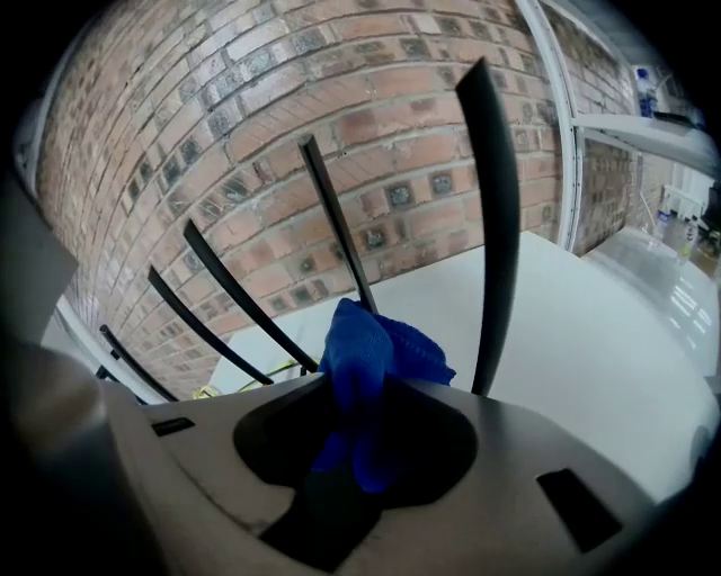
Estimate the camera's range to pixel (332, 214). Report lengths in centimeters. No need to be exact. 10
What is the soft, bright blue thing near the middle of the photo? A piece of cloth
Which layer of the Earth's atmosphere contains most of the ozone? The stratosphere
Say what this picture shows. A wide-angle camera view shows a gripper with a blue cloth, in front of a row of upright black strips, a white table and a brick wall.
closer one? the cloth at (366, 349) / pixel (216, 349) cloth at (366, 349)
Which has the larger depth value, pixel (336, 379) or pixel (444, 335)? pixel (444, 335)
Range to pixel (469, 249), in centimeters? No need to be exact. 34
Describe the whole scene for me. A fisheye view looks past a gripper and a bunched blue cloth towards a white tabletop against a brick wall. Several long black strips stand up in a row, leaning at different angles. On the right there is a pale metal frame, with more surfaces and some bottles in the background.
